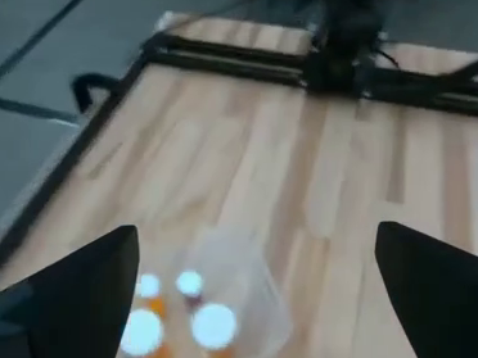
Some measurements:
<question>Can I get the width of the round white cap at (215,318)?</question>
<answer>Somewhere near 5 cm.</answer>
<question>How far into the scene is the round white cap at (215,318), counting from the camera?</question>
<answer>It's about 42 cm away.</answer>
